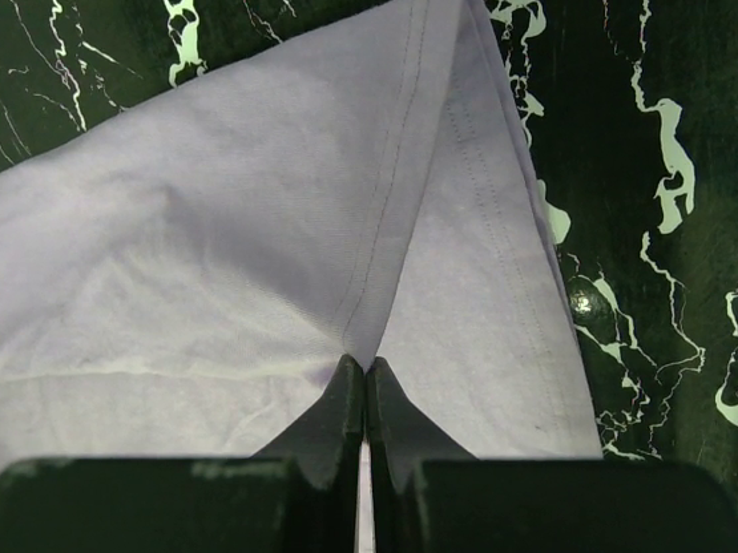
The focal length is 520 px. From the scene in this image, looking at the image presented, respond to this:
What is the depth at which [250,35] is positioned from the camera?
0.22 m

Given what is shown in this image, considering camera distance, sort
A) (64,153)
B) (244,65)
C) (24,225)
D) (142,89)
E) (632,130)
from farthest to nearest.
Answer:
1. (24,225)
2. (64,153)
3. (142,89)
4. (244,65)
5. (632,130)

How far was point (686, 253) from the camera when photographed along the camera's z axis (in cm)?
20.9

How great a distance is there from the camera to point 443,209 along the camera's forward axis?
0.751ft

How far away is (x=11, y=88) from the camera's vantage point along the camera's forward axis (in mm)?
267

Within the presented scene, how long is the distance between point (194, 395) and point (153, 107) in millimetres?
187

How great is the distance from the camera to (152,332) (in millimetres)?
323

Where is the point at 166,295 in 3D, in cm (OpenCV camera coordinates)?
(-11.6, 1.1, 30.0)

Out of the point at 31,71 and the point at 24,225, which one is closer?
the point at 31,71

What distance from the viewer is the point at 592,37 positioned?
0.18 metres

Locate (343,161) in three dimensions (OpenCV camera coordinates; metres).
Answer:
(-0.011, -0.051, 0.233)

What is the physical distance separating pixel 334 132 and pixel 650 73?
0.402 feet

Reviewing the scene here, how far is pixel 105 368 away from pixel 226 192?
0.18 meters

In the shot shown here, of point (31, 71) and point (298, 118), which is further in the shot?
point (31, 71)

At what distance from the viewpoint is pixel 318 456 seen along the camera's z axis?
7.6 cm

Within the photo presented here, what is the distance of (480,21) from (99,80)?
0.18 meters

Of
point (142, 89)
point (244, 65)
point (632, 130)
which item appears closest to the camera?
point (632, 130)

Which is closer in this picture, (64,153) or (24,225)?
(64,153)

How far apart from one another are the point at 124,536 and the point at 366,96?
0.674 ft

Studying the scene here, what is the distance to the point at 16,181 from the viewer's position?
0.956 ft

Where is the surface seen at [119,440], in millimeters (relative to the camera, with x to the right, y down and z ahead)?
(-194, 127, 397)

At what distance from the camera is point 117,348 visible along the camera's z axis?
1.116 ft

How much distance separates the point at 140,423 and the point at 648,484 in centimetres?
40.3
